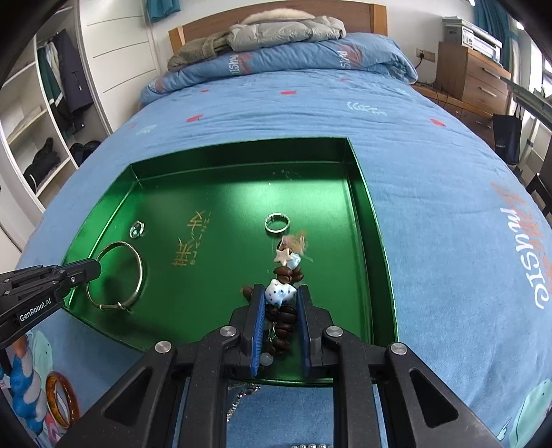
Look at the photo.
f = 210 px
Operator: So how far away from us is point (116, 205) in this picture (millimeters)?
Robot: approx. 223 mm
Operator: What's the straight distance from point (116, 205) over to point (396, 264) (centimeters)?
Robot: approx. 32.6 cm
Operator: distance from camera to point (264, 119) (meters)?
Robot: approx. 0.348 m
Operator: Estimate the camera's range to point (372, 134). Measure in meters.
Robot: approx. 0.285 m
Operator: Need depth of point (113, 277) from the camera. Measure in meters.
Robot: approx. 0.159 m
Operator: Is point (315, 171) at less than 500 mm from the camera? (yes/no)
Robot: yes
